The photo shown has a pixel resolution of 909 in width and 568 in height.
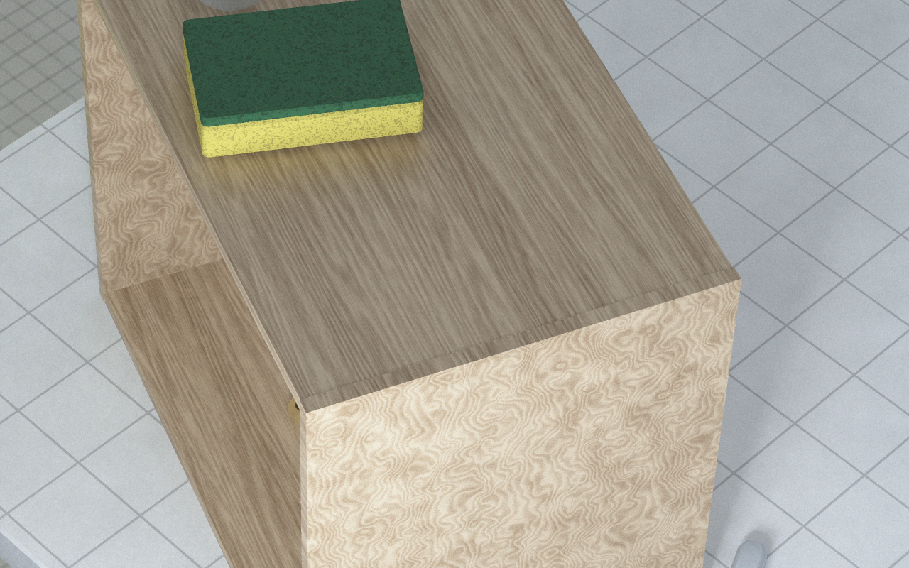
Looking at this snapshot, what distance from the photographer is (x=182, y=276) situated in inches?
79.21

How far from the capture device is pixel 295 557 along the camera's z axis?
6.157ft

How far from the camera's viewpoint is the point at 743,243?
2053mm

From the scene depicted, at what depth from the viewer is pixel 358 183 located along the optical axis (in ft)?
5.58

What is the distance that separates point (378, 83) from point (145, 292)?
34.5 centimetres

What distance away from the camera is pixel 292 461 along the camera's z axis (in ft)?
6.30

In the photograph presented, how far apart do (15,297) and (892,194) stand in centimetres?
53.7

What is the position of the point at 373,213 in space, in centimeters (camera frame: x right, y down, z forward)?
(-4.0, -3.5, 168.9)

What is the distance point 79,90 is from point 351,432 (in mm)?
1586

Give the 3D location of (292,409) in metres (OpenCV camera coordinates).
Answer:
(-0.092, 0.071, 1.936)

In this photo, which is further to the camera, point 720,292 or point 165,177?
point 165,177

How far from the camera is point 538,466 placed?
5.613ft

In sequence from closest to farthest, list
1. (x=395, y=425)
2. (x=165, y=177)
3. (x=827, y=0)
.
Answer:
(x=395, y=425) < (x=165, y=177) < (x=827, y=0)

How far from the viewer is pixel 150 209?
1.97 m

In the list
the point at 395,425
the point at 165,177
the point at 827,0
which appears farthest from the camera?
the point at 827,0

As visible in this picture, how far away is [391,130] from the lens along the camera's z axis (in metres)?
1.72

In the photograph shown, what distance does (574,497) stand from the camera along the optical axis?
174.4cm

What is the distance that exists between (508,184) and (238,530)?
30.1 cm

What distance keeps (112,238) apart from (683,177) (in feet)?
1.19

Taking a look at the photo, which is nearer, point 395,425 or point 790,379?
point 395,425

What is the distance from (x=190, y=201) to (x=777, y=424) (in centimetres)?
36.4

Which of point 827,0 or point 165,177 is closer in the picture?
point 165,177

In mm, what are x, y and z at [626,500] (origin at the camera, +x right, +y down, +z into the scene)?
(89, 113, 1766)
